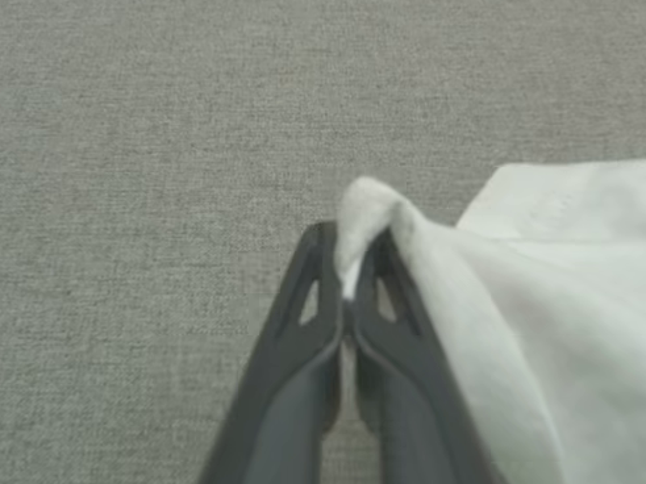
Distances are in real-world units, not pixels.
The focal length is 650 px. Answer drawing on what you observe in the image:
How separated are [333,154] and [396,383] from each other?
0.142m

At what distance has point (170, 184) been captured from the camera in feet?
0.664

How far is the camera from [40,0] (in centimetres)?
26.4

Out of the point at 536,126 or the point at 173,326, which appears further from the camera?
the point at 536,126

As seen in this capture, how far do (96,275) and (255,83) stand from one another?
0.301ft

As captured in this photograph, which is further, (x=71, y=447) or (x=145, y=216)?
(x=145, y=216)

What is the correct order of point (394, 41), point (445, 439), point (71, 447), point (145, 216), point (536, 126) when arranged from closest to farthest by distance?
point (445, 439)
point (71, 447)
point (145, 216)
point (536, 126)
point (394, 41)

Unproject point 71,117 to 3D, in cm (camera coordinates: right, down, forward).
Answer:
(-8.8, -4.4, 22.0)

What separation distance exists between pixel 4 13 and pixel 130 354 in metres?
0.173

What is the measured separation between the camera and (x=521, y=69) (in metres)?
0.237

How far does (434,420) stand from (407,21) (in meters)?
0.216

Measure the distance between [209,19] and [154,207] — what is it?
99 mm

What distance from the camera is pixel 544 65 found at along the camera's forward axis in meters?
0.240

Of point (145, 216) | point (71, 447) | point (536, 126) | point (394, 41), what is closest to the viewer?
point (71, 447)

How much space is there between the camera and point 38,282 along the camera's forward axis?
0.597ft

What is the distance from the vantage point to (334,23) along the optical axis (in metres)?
0.253

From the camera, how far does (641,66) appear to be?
241 millimetres

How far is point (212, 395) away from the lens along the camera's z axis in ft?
0.539

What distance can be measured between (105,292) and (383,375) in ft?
0.405

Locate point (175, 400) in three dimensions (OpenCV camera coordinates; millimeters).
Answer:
(-37, 40, 164)

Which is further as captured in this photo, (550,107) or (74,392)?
(550,107)

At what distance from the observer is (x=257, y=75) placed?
233 mm

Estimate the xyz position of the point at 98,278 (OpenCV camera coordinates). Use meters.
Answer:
(-0.064, 0.010, 0.183)
